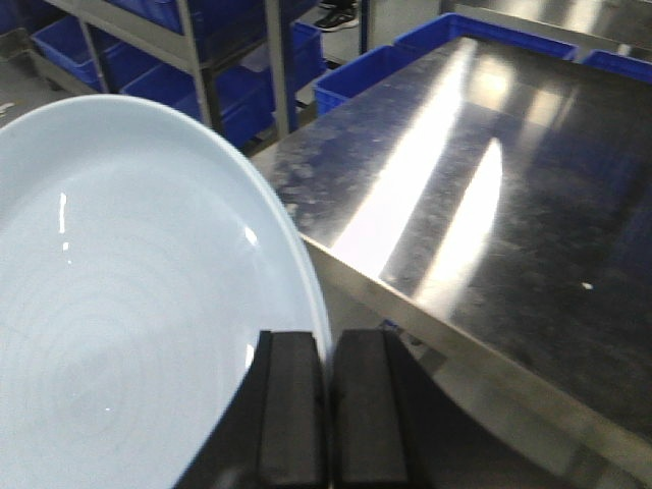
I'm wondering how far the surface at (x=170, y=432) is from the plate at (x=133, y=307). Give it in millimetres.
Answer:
Approx. 43 mm
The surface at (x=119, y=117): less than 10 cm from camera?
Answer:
No
